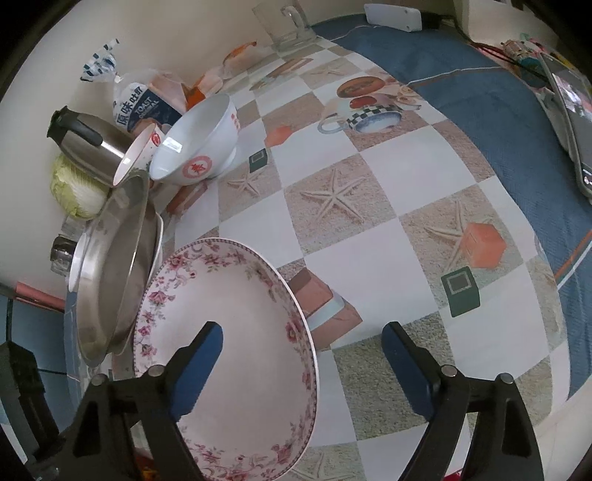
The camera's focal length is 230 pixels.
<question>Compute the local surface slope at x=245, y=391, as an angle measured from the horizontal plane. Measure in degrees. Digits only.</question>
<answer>1</answer>
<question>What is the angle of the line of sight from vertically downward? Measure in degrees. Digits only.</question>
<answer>33</answer>
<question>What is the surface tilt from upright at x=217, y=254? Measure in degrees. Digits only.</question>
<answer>36</answer>
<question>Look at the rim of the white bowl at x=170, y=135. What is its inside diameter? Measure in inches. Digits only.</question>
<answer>4.3</answer>
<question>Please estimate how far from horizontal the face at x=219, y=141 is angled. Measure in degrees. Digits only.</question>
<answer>72</answer>
